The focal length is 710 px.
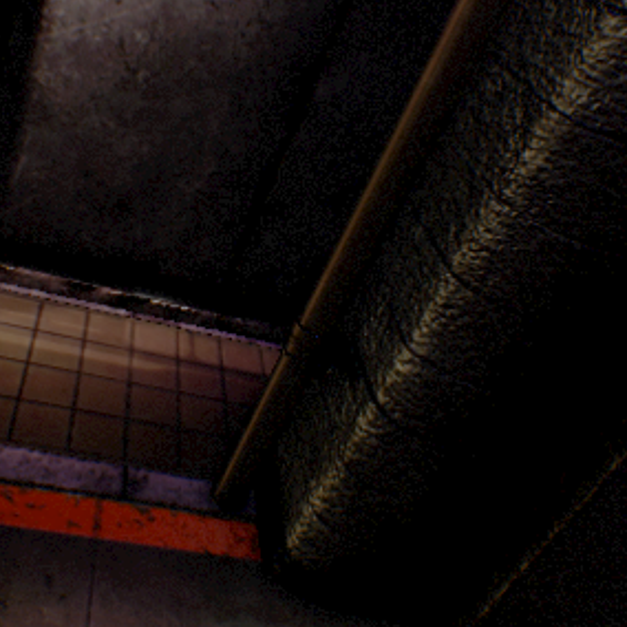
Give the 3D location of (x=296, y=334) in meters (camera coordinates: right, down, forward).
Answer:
(-0.11, 0.09, 3.65)

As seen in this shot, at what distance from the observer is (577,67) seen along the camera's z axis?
2655 mm

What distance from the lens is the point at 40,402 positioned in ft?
14.3

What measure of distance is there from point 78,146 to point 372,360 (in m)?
2.55

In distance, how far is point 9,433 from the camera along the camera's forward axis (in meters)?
4.08

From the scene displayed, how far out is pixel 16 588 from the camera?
3.45m

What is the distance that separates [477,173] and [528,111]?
35 centimetres

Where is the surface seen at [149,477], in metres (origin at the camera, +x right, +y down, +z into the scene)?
(-1.01, 0.97, 4.28)

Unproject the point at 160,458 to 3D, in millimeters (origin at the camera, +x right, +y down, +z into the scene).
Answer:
(-981, 883, 4433)

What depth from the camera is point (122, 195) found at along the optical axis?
493 centimetres

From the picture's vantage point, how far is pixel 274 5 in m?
4.32

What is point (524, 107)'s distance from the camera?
2.89 m

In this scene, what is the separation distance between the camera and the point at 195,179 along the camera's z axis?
497 centimetres

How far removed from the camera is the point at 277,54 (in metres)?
4.51
